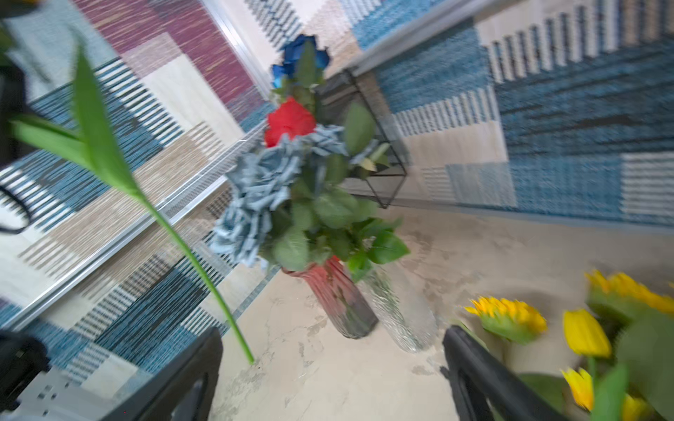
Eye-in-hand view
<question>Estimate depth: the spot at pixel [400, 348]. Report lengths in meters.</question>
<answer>Estimated at 0.421 metres.</answer>
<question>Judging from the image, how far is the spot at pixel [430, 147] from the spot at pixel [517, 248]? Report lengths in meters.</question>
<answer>Looks like 0.260 metres.</answer>
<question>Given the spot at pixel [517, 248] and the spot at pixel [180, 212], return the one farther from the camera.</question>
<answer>The spot at pixel [180, 212] lies farther out.</answer>
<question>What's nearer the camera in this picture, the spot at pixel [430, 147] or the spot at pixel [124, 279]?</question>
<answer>The spot at pixel [430, 147] is nearer.</answer>
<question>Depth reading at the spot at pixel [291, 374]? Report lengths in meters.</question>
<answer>Depth: 0.519 metres.</answer>
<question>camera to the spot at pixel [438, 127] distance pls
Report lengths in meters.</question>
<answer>I'd estimate 0.508 metres.</answer>
